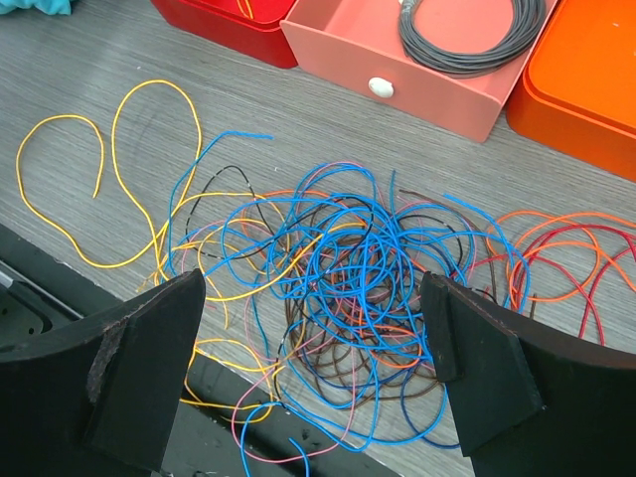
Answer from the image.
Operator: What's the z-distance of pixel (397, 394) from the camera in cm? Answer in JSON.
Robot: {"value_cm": 29.6}
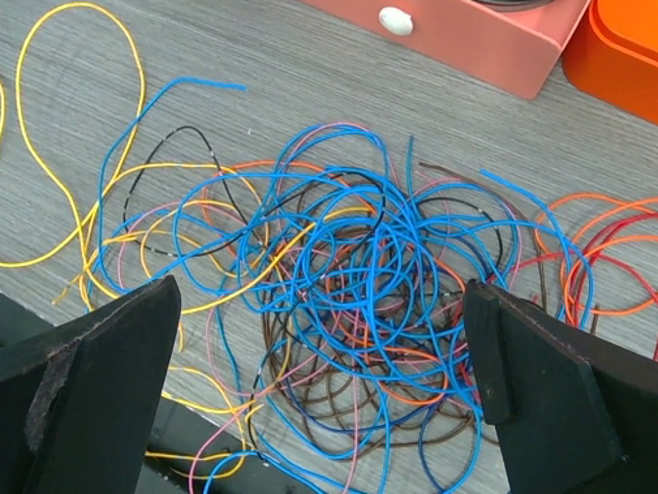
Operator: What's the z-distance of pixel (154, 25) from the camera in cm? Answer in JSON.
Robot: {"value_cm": 36.0}
